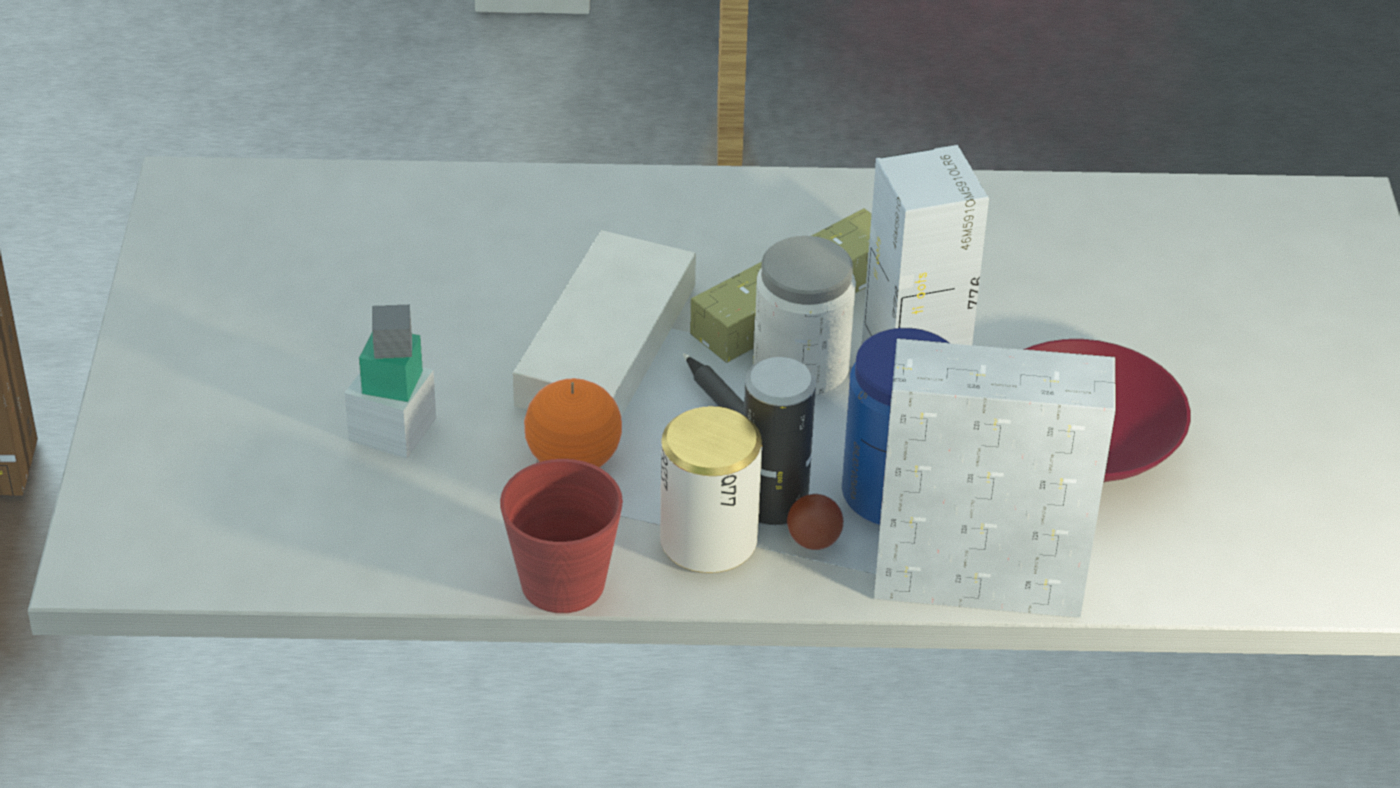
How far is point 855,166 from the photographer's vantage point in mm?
3800

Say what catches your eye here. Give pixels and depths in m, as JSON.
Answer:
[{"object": "jar", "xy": [806, 307], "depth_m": 2.128}, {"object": "cube", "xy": [391, 417], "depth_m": 2.108}]

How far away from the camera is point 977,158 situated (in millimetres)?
3819

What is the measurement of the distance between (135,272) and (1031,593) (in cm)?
82.0

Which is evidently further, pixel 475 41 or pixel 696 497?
pixel 475 41

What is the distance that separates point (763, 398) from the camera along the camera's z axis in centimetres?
199.6

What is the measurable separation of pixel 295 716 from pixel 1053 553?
129.5 centimetres

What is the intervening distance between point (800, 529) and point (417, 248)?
1.590ft

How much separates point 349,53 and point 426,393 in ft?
6.352

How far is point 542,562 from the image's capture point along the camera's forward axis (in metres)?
1.964

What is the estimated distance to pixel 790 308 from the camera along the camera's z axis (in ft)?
6.986

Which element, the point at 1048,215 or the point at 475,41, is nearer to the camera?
the point at 1048,215

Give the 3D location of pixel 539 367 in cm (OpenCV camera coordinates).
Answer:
(-12.8, -2.1, 215.8)

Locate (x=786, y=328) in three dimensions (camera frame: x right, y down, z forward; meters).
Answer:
(0.068, -0.052, 2.142)

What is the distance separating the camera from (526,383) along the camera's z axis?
2.156 meters

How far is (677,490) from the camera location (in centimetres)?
199.4

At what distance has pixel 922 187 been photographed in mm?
2076

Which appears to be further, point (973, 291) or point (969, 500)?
point (973, 291)
